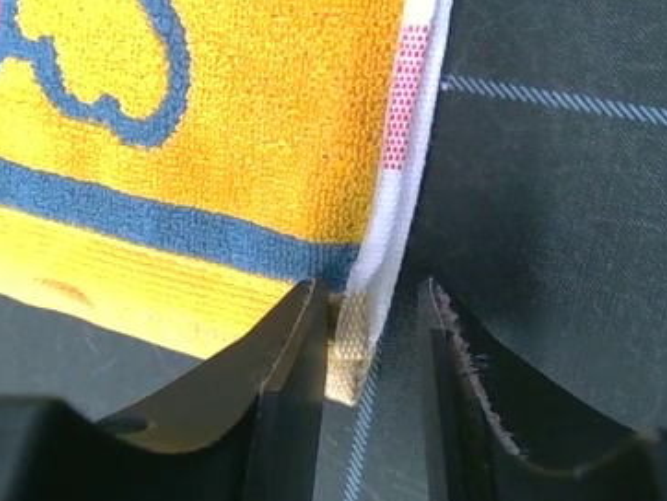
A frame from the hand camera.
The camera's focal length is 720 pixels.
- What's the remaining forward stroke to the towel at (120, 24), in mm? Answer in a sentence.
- The towel at (120, 24) lies ahead of the gripper tips, along the gripper axis, by 45 mm.
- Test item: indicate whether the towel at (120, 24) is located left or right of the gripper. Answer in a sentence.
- The side of the gripper that the towel at (120, 24) is on is the left.
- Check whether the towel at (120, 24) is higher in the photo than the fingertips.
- Yes.
